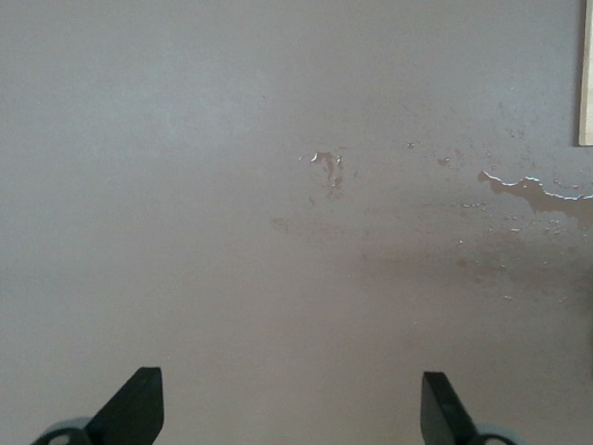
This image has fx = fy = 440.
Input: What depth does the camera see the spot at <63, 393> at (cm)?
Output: about 67.7 centimetres
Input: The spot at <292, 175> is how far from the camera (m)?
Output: about 0.600 metres
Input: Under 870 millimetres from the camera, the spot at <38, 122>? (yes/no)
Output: yes
